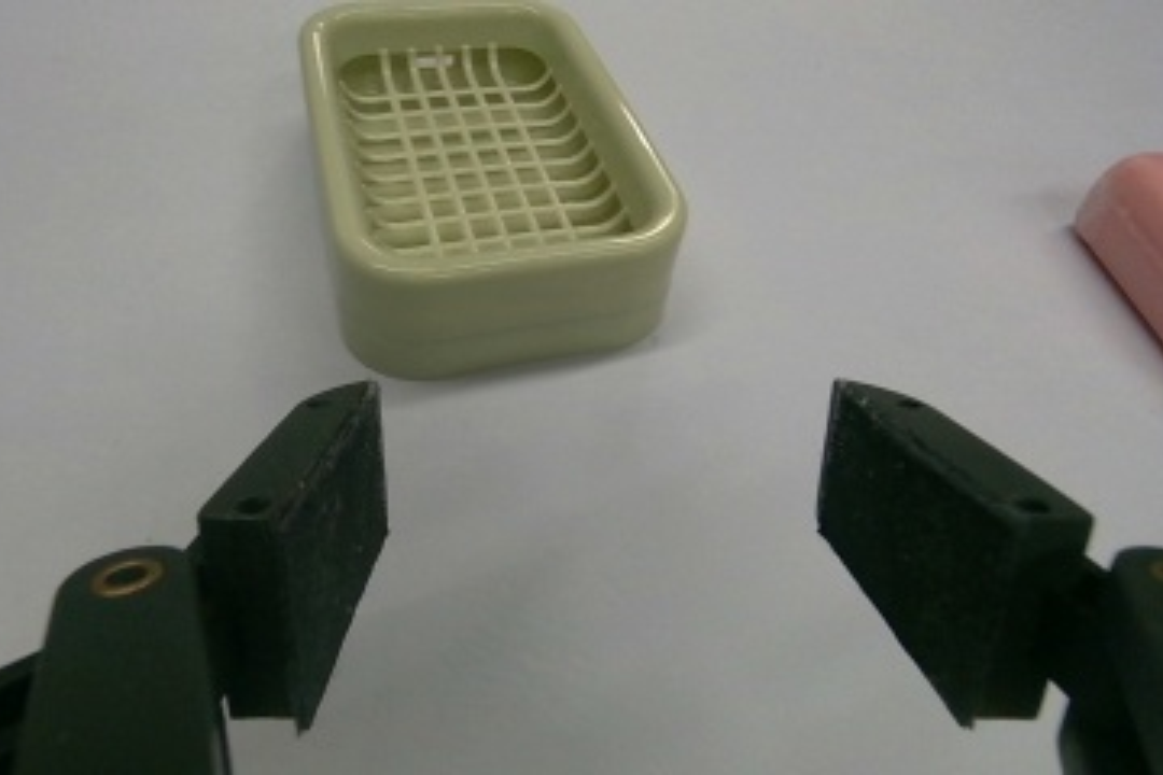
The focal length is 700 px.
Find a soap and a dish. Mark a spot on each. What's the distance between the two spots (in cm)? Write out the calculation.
Soap: pixel (1161, 256), depth ≈ 19.7 cm
Dish: pixel (492, 172), depth ≈ 19.7 cm
Difference across the image ≈ 19.1 cm
Depth difference = 19.7 − 19.7 = 0.0 cm
Total distance = √(difference across the image² + depth difference²) = √(19.1² + 0.0²) = 19.1 cm
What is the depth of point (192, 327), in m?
0.176
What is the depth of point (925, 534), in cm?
8.0
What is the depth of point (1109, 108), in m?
0.280
